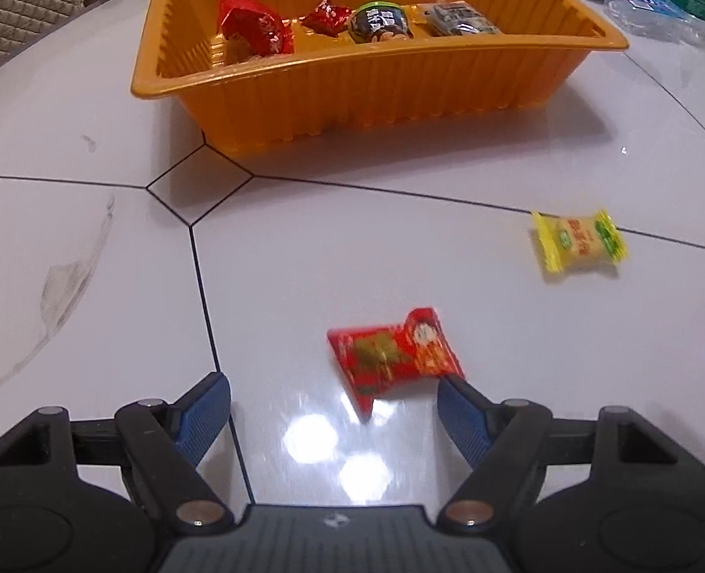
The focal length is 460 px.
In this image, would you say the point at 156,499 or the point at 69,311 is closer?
the point at 156,499

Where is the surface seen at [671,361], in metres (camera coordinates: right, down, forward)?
(0.154, 0.037, 0.181)

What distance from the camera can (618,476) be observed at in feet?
0.210

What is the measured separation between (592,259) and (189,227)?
20.5cm

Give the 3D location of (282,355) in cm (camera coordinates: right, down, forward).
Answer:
(-2.9, 2.8, 18.7)

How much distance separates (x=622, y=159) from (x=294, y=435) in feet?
0.829

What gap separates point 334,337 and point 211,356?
0.178 feet

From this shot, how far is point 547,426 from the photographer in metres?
0.089

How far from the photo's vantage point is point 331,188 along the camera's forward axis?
234mm

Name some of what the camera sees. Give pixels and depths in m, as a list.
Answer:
- orange tray (378,83): 0.219 m
- pale tiled table (40,225): 0.225 m
- red snack (394,357): 0.164 m

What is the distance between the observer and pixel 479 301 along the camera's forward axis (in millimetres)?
199

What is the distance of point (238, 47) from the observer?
308 millimetres

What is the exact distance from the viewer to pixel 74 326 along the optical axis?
0.628 ft

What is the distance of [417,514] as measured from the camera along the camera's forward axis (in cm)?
6.2

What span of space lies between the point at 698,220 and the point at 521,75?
0.145 meters

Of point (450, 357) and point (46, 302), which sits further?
point (46, 302)

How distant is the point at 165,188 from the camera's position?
0.775 ft

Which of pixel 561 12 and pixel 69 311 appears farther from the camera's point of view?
pixel 561 12
